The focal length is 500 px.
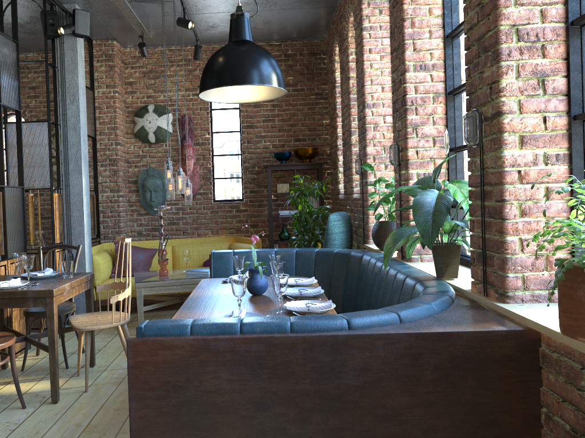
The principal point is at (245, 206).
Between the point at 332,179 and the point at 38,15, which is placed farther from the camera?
the point at 332,179

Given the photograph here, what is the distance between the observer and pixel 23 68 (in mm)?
6746

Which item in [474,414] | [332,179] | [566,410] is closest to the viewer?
[566,410]

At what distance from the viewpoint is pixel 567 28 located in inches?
72.2

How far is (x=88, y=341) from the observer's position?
11.0ft

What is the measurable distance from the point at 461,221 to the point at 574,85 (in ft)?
2.39

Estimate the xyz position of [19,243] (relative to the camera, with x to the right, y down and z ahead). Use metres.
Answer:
(-1.92, 0.32, 4.31)

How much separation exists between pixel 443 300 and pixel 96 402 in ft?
7.38

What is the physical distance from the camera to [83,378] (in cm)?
360

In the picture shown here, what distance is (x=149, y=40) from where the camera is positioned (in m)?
6.43

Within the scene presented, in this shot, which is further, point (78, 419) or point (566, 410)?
point (78, 419)

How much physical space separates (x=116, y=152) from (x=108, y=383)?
3.50 metres

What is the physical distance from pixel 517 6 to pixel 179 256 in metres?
4.99

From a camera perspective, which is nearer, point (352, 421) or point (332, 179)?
point (352, 421)

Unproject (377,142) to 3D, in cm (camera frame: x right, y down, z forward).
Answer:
(112, -54, 427)

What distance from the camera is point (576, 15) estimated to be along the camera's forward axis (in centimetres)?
182

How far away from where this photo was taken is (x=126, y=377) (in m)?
3.60

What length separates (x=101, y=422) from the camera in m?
2.86

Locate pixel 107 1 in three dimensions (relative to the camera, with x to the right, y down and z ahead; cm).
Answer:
(-141, -210, 515)

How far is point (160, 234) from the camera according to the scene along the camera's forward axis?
5.05 meters

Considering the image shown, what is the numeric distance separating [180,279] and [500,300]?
330 centimetres

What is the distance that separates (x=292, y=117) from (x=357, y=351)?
206 inches

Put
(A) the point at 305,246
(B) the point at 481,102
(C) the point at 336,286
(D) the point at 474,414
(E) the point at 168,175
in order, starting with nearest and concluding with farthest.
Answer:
(D) the point at 474,414 < (B) the point at 481,102 < (C) the point at 336,286 < (E) the point at 168,175 < (A) the point at 305,246
